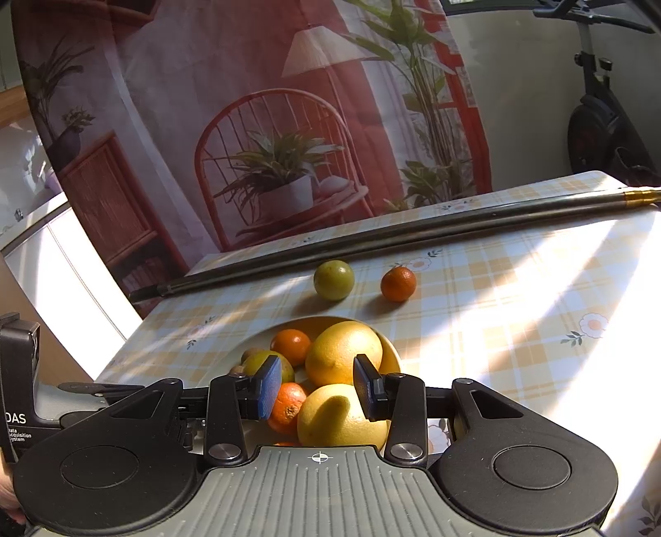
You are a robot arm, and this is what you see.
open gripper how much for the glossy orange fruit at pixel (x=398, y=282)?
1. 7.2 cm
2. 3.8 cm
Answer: 2
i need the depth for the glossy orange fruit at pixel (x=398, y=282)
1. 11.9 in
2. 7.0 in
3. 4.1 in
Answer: 1
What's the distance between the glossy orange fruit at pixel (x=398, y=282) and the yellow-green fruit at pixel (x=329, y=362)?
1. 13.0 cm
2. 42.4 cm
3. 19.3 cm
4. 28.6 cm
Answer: 1
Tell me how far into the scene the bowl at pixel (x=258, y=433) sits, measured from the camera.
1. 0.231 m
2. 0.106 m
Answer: 1
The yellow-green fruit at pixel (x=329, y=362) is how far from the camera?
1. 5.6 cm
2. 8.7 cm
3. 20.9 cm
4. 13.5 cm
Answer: 3
